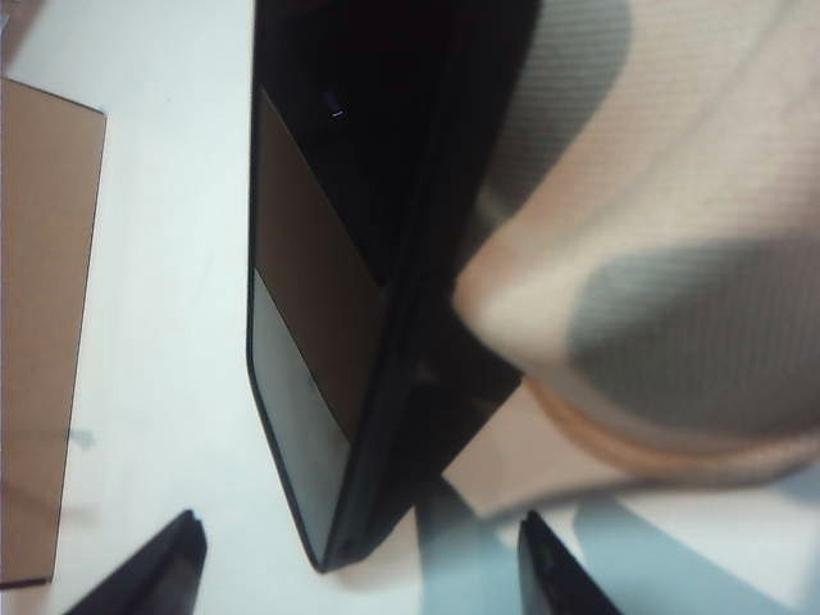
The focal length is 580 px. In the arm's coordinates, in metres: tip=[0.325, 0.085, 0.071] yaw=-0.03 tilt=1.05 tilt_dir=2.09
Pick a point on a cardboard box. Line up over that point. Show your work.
Cardboard box: pixel (53, 135)
Where the gripper would land: (524, 521)
Error right in the picture ≈ -0.329 m
Error up in the picture ≈ 0.216 m
Picture right, in the arm's axes = (cos(yaw), sin(yaw)) = (cos(-0.03), sin(-0.03)) = (1.000, -0.030)
Picture up, in the arm's axes = (-sin(yaw), cos(yaw)) = (0.030, 1.000)
Move = error right * picture right + error up * picture up = -0.329 * (1.000, -0.030) + 0.216 * (0.030, 1.000) = (-0.323, 0.226) m
Target = tip + move = (0.325, 0.085) + (-0.323, 0.226) = (0.002, 0.311) m
Length of the move = sqrt((-0.323)^2 + 0.226^2) = 0.394 m
Already lined up (within 0.02 m)? 0.394 >= 0.02, so no
